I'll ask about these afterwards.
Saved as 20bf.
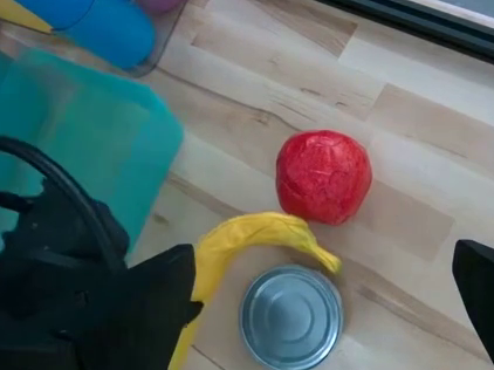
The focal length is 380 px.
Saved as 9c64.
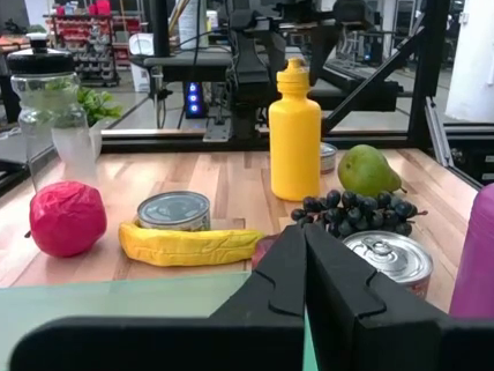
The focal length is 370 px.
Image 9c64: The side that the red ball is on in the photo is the left.
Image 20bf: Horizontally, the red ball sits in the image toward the right.
